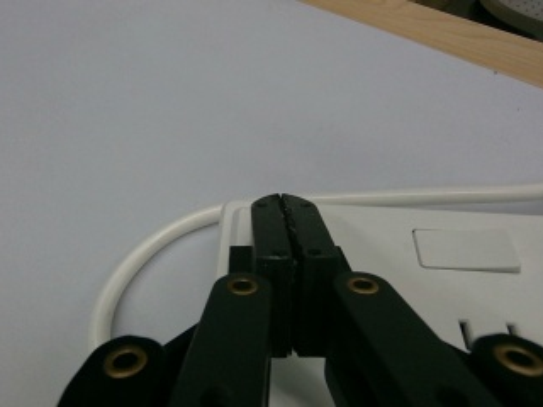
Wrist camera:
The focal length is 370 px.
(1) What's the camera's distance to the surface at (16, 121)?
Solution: Around 181 mm.
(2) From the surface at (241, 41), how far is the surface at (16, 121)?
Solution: Around 138 mm.
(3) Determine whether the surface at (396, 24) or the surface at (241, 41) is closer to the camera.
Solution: The surface at (241, 41).
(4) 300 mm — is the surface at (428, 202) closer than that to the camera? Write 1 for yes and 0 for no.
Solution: 1
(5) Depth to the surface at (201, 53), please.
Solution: Around 223 mm.
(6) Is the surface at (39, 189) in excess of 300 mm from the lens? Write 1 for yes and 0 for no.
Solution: 0
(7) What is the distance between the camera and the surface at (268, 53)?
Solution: Around 225 mm.
